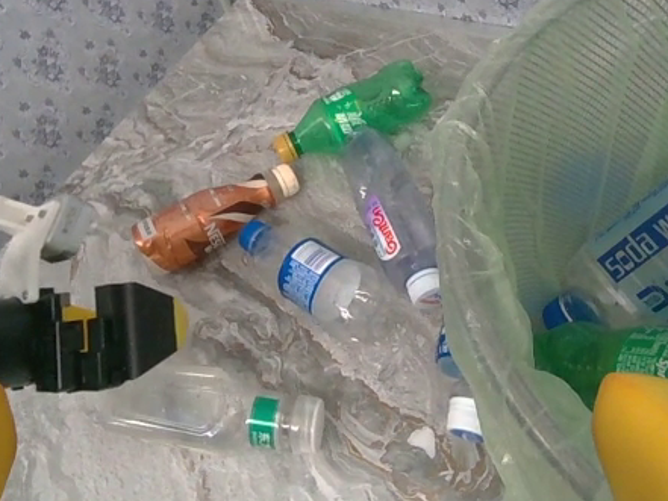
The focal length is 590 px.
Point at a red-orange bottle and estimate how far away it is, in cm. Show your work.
Pixel: (199, 224)
Edges: (145, 254), (294, 175)
Size in the image = √((294 - 145)² + (254 - 175)²) = 169 px
Actual size ≈ 15.8 cm
Distance from the camera = focal length × actual size / size in the image = 590 × 15.8 / 169 = 55.2 cm
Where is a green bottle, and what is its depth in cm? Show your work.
Pixel: (383, 100)
Edges: (279, 154), (420, 85)
Size in the image = √((420 - 279)² + (154 - 85)²) = 157 px
Actual size ≈ 15.4 cm
Distance from the camera = focal length × actual size / size in the image = 590 × 15.4 / 157 = 57.9 cm
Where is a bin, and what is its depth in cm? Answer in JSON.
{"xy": [647, 61], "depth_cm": 27.4}
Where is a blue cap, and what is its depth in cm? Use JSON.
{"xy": [565, 308], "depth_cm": 36.3}
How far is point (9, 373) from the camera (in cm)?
35.2
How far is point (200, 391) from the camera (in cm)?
50.0
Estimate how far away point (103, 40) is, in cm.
78.1
